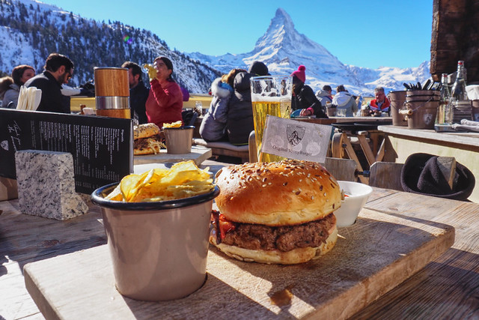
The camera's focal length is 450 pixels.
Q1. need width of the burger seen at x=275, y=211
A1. 124mm

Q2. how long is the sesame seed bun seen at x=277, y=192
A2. 116mm

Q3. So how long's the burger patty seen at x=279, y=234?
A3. 101mm

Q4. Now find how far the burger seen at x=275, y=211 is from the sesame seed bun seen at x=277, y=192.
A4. 18mm

